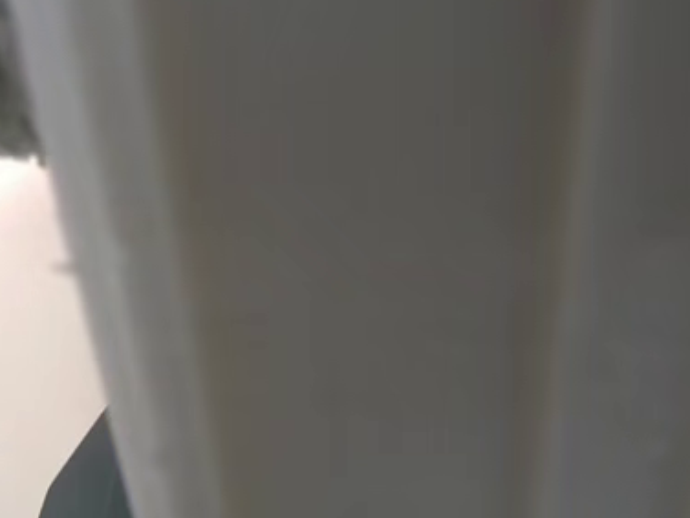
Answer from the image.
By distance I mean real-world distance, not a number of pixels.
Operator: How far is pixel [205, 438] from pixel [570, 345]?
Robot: 1.1 in
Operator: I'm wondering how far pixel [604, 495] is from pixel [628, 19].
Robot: 1.4 in
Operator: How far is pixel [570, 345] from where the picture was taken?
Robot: 2.1 in
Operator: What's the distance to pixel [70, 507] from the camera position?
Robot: 2.4 in
